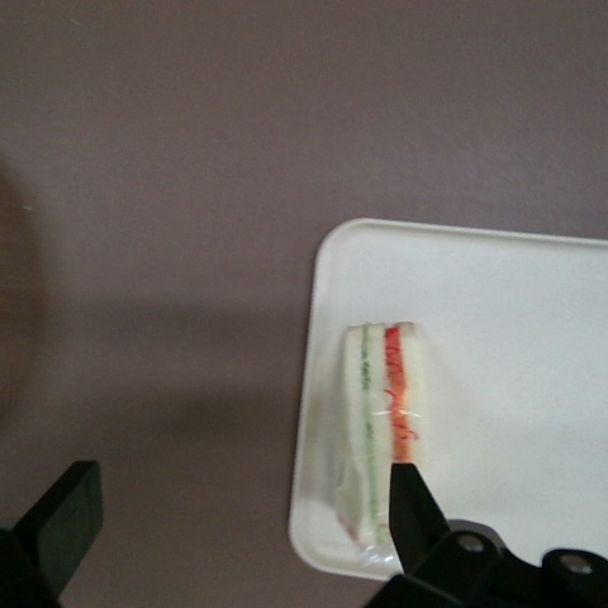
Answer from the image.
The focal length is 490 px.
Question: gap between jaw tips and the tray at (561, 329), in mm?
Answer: 272 millimetres

